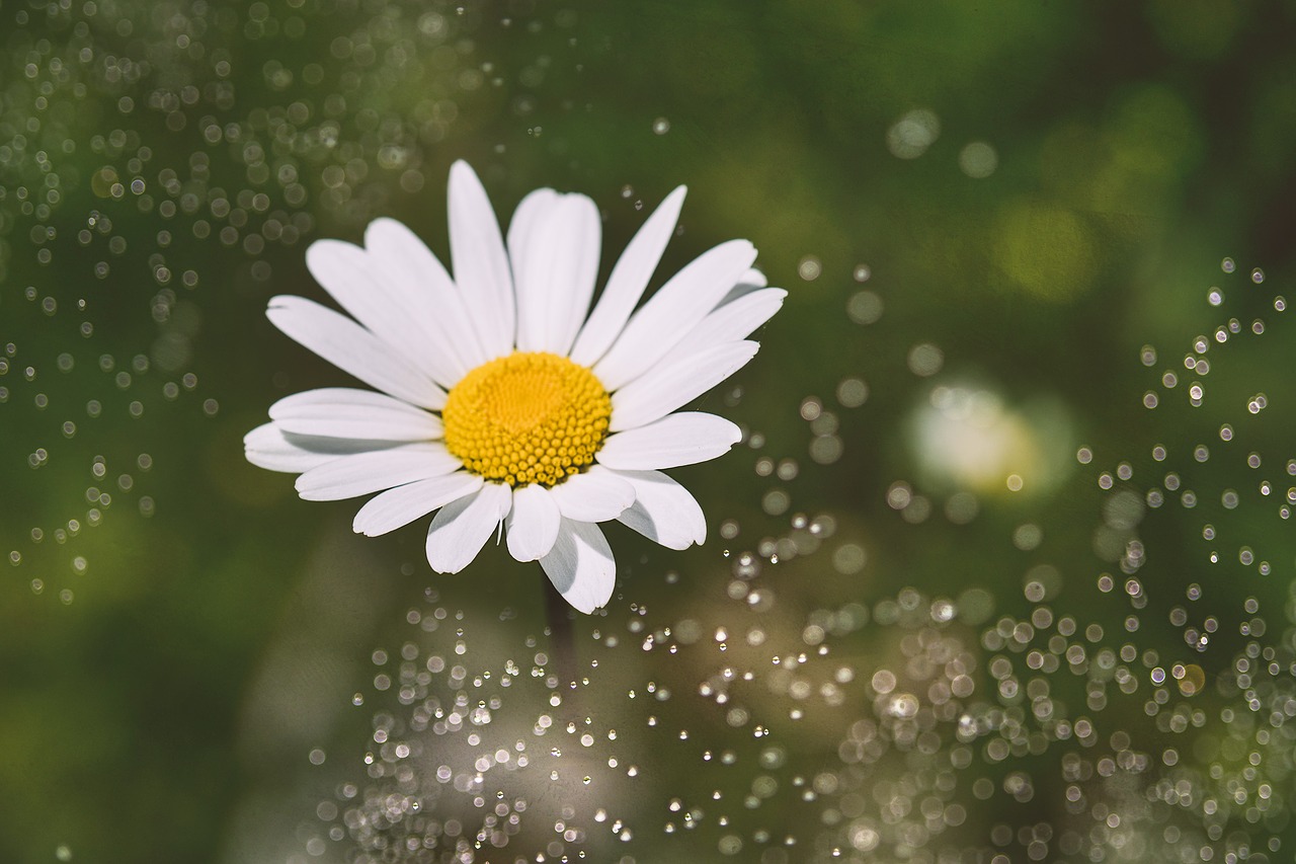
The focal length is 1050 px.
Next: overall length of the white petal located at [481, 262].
1.8 centimetres
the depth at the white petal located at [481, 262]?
9.4 centimetres
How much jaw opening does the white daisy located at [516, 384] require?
4.2 centimetres
